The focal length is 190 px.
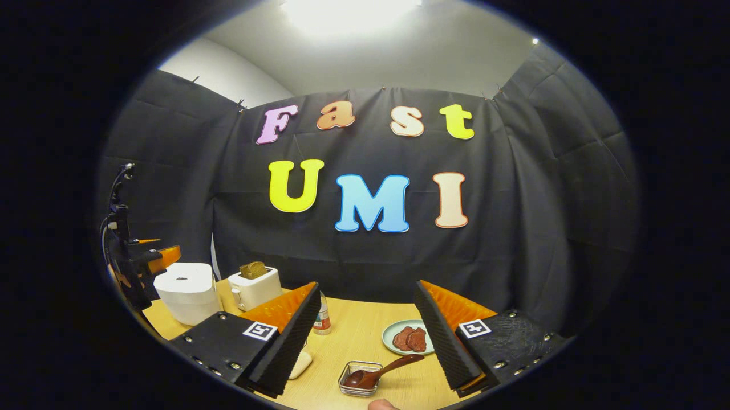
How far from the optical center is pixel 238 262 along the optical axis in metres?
0.905

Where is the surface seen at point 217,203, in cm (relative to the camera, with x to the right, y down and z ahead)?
(-100.6, -3.7, 94.1)

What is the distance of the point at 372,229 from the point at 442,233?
33.0cm

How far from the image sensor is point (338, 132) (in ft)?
2.977

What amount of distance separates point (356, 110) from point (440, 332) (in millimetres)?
1097

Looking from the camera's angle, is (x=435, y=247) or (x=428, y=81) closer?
(x=435, y=247)

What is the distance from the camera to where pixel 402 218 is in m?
0.834

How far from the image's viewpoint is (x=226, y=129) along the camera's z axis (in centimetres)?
93.5

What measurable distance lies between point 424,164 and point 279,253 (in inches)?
36.22

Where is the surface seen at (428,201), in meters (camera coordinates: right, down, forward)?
(0.294, -0.034, 0.819)

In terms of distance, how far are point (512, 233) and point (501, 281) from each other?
275 mm

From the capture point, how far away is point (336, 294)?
2.810 ft

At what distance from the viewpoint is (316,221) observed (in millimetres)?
899

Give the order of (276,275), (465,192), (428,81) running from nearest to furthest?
1. (276,275)
2. (465,192)
3. (428,81)

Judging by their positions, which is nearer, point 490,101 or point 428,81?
point 490,101

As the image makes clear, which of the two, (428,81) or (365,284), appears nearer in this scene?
(365,284)

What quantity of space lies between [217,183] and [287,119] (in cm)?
69.3

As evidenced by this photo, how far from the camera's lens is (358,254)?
858 millimetres

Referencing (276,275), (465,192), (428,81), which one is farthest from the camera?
(428,81)

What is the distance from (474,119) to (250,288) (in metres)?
1.397

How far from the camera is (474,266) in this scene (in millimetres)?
722

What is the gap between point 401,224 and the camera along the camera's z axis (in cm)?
83.2

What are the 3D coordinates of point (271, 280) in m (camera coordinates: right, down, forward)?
(-0.363, 0.321, 0.594)
